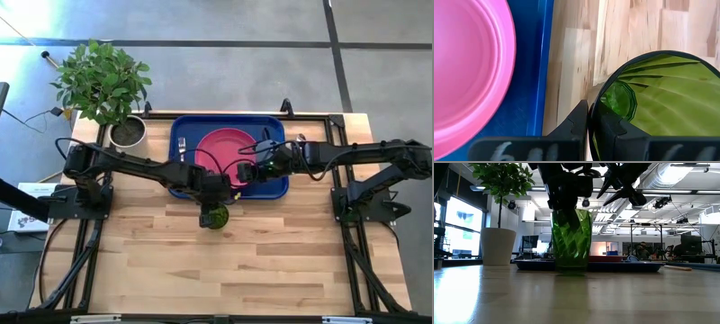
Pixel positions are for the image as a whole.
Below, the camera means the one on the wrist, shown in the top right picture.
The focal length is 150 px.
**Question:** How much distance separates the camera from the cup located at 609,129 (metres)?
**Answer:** 0.065

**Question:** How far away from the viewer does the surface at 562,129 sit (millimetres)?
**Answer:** 62

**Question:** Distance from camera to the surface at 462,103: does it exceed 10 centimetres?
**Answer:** yes

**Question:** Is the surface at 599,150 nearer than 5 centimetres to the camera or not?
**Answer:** no

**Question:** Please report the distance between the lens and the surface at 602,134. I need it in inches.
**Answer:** 3.0

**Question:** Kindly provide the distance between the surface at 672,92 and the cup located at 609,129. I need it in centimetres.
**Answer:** 9.1

